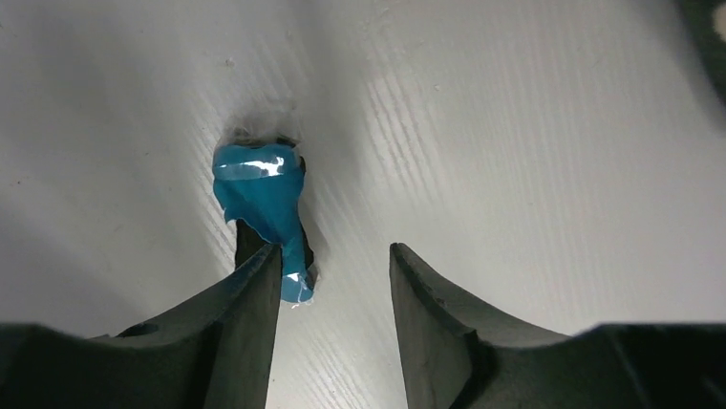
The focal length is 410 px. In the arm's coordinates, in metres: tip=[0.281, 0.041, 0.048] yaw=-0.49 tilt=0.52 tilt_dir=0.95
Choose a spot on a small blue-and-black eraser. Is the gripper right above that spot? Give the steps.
Small blue-and-black eraser: at (265, 198)
Going straight down, the gripper lands at: (327, 207)
Offset right in the picture ~ -0.025 m
Offset up in the picture ~ 0.015 m
Picture right, in the arm's axes = (cos(yaw), sin(yaw)) = (cos(-0.49), sin(-0.49)) = (0.882, -0.471)
Picture up, in the arm's axes = (-sin(yaw), cos(yaw)) = (0.471, 0.882)
Move = offset right * picture right + offset up * picture up = -0.025 * (0.882, -0.471) + 0.015 * (0.471, 0.882) = (-0.015, 0.025) m
Goal = tip + move = (0.281, 0.041) + (-0.015, 0.025) = (0.266, 0.066) m
Distance to move = sqrt((-0.015)**2 + 0.025**2) = 0.029 m
Lined up (within 0.02 m)? 0.029 >= 0.02, so no
